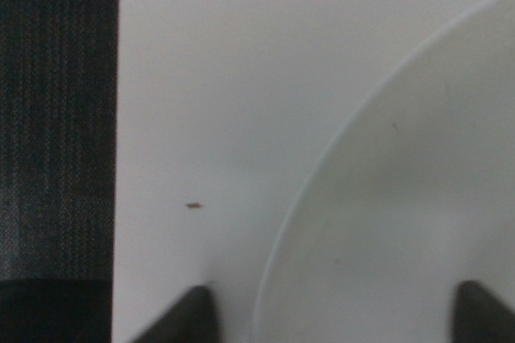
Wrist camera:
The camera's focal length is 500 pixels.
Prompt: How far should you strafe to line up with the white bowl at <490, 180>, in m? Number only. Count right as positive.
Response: +0.043

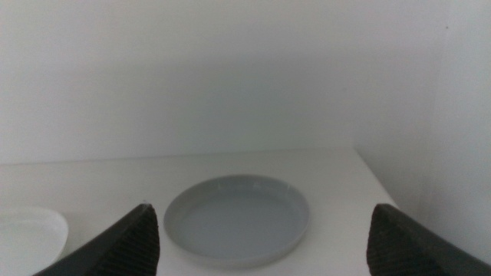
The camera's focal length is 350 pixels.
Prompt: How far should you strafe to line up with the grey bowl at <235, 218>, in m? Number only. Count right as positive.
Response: -0.021

